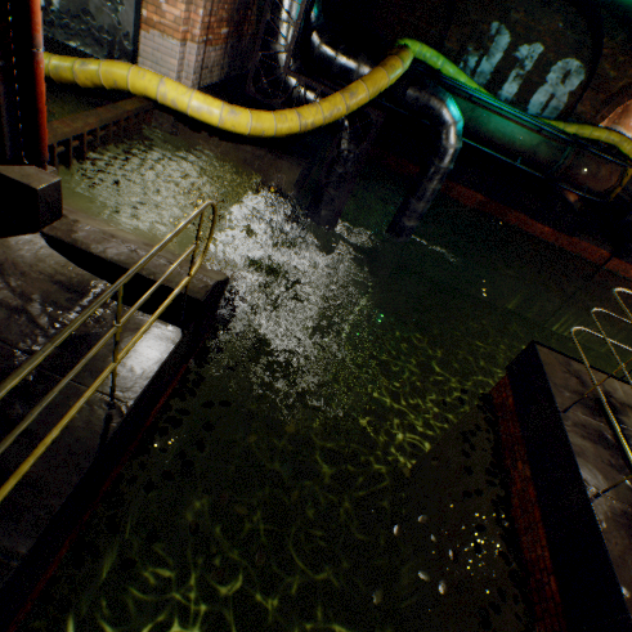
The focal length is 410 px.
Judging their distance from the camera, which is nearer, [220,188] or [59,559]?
[59,559]

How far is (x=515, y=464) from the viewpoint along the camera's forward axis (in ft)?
19.4

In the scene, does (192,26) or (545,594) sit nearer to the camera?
(545,594)

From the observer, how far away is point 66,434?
2927mm

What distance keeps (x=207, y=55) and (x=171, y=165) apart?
233 cm

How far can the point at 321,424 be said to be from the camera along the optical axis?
10372mm

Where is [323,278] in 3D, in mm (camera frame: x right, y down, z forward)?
(254, -1353, 15451)

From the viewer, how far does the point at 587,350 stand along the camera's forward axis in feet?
57.4

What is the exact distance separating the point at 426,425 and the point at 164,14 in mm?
11025

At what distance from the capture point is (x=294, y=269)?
1070 centimetres

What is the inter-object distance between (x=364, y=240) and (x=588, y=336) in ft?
32.8

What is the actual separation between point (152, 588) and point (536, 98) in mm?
17997

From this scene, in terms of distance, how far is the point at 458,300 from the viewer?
56.0 ft

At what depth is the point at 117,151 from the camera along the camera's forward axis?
6.52m

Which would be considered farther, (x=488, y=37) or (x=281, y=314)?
(x=488, y=37)

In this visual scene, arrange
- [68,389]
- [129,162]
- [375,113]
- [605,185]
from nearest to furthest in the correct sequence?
[68,389] → [129,162] → [375,113] → [605,185]

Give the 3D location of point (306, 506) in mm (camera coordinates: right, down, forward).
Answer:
(-205, 4069, 8570)

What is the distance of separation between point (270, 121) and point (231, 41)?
2488mm

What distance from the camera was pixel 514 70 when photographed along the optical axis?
581 inches

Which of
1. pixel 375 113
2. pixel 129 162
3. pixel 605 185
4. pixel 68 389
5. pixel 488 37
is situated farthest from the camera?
pixel 488 37

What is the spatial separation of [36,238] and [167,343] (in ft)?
5.46

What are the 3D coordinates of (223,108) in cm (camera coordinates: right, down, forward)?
(-154, -340, 690)

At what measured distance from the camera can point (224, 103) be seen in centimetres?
698
